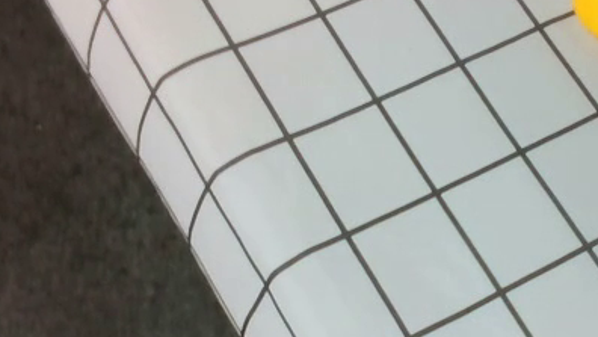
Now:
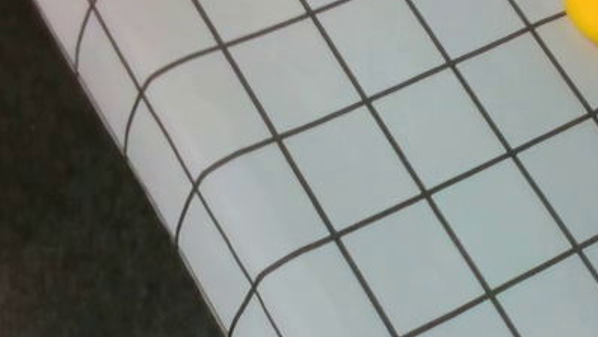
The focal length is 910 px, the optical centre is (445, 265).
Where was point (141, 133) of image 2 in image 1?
[153, 133]
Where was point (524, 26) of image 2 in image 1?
[533, 25]
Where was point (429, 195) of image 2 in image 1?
[439, 194]
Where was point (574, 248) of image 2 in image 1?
[584, 246]
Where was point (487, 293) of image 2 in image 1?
[497, 292]
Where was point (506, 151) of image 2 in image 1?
[516, 150]
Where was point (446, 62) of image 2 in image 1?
[455, 62]
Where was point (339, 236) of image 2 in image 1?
[350, 235]
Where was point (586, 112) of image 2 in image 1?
[595, 111]
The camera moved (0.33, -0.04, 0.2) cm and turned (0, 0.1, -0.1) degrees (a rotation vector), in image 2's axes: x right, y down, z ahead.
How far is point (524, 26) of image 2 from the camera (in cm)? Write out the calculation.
Same point in image 1: (533, 25)
Lens distortion: small
With the camera's turn undone = (533, 25) rotated by (0, -0.1, 0.1) degrees = (532, 25)
Parallax in x = 532 − 524 = 8 px, too small to triangulate
Estimated depth ≈ 39.9 cm
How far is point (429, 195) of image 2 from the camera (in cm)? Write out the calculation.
Same point in image 1: (439, 194)
Lens distortion: small
With the camera's turn undone = (439, 194) rotated by (0, -0.1, 0.1) degrees = (438, 194)
Parallax in x = 438 − 429 = 9 px, too small to triangulate
Estimated depth ≈ 36.5 cm
